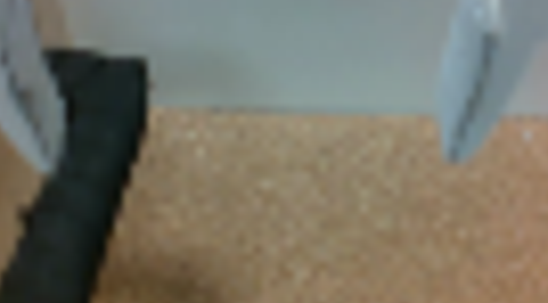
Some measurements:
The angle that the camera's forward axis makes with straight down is 48 deg.
